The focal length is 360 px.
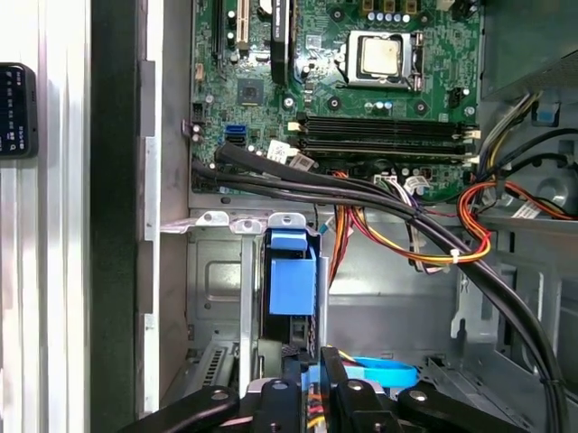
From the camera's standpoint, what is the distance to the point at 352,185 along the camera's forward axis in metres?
0.242

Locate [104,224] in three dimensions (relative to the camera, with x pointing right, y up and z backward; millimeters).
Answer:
(-75, -1, -145)

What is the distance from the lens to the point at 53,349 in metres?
0.318

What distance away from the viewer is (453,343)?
1.092 feet

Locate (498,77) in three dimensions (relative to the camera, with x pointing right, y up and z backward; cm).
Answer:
(17.4, 12.0, -29.3)

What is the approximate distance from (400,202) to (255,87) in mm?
154

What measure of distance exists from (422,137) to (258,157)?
0.149 m

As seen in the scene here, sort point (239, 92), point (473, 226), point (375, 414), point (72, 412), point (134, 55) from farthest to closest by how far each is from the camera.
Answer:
point (72, 412)
point (239, 92)
point (473, 226)
point (134, 55)
point (375, 414)

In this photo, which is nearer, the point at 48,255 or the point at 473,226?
the point at 473,226

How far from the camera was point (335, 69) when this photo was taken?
0.301 meters

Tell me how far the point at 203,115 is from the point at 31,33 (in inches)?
6.65

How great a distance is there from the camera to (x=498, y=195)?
269 millimetres

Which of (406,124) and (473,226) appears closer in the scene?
(473,226)

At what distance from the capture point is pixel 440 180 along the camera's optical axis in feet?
1.018

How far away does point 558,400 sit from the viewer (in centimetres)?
19.4

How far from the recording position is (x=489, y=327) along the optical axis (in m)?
0.272

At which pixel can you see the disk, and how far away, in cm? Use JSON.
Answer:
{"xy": [291, 288], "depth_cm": 16.5}

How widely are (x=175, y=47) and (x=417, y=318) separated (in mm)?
305
